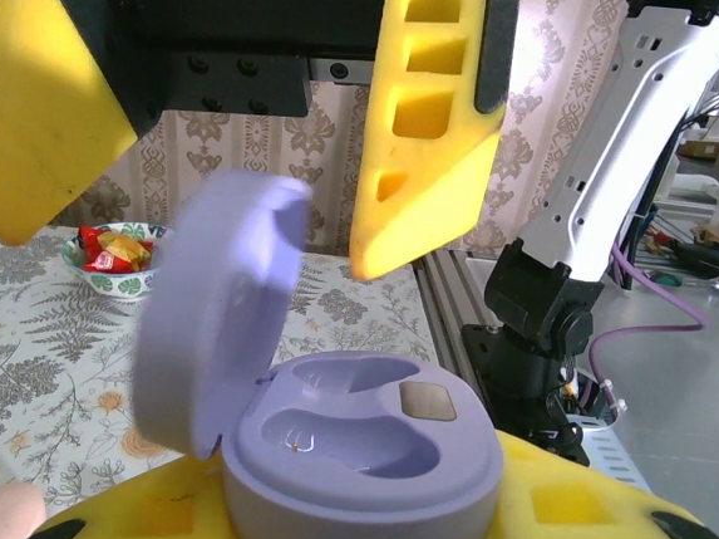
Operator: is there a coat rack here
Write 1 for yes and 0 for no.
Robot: 0
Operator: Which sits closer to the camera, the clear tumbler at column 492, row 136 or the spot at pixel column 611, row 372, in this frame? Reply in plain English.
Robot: I can't answer that: there isn't a clear tumbler in the photo.
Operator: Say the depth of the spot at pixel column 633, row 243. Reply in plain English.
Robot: About 692mm.
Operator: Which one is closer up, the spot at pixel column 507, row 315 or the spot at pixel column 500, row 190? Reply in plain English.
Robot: That's the spot at pixel column 507, row 315.
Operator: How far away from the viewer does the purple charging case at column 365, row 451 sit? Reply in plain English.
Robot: The purple charging case at column 365, row 451 sits about 67mm away.
